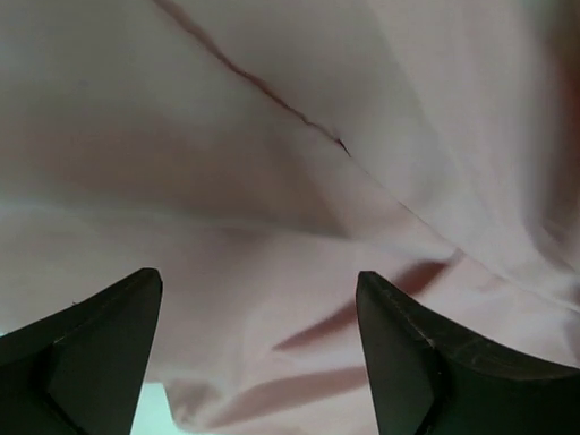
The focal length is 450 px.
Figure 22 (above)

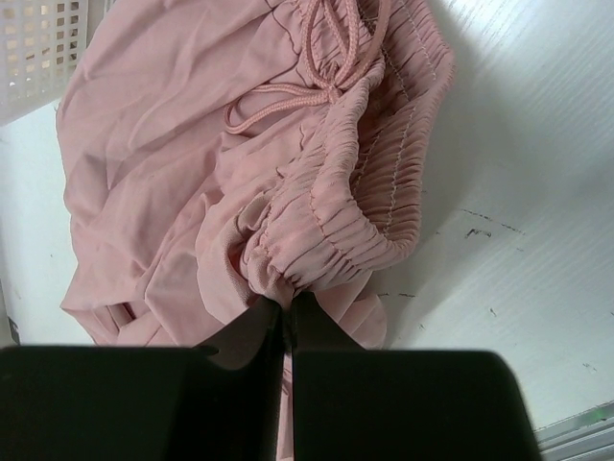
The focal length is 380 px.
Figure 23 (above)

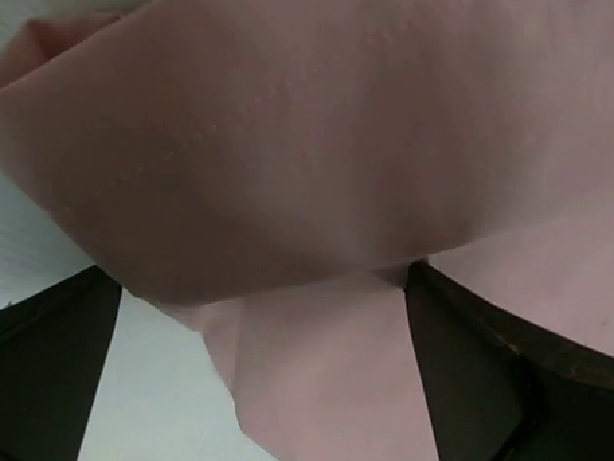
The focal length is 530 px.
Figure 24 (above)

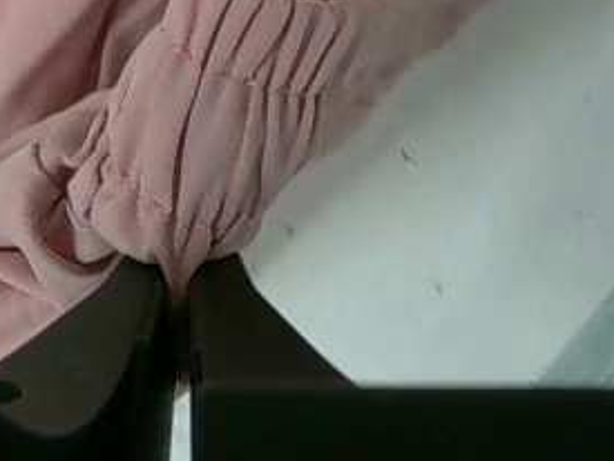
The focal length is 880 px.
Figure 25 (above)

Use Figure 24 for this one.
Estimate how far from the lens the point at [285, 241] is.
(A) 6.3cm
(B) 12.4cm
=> (B) 12.4cm
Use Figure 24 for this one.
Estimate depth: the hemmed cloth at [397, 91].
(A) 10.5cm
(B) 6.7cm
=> (A) 10.5cm
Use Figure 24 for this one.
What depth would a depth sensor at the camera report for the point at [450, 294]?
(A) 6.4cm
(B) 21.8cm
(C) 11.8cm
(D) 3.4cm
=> (C) 11.8cm
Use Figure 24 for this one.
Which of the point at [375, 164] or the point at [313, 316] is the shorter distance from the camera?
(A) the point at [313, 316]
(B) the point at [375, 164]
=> (B) the point at [375, 164]
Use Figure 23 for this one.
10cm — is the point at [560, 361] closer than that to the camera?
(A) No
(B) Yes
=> (A) No
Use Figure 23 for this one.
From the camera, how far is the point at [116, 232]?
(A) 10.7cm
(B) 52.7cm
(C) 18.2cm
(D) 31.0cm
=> (D) 31.0cm
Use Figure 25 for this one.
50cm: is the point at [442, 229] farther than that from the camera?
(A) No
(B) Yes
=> (A) No
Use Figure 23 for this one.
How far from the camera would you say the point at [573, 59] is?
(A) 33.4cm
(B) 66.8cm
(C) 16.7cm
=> (C) 16.7cm
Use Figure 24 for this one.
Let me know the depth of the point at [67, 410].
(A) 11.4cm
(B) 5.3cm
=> (A) 11.4cm
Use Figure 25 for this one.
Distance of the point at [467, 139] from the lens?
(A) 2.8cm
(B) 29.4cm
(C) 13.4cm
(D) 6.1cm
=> (B) 29.4cm
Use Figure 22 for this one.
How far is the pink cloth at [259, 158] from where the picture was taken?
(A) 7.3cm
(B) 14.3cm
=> (B) 14.3cm
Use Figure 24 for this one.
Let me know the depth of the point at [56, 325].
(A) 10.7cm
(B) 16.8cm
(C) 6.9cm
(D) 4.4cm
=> (A) 10.7cm
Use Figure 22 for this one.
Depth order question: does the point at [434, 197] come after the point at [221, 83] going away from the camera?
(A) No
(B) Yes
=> (B) Yes
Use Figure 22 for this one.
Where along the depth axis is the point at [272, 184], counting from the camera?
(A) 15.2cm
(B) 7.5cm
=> (A) 15.2cm
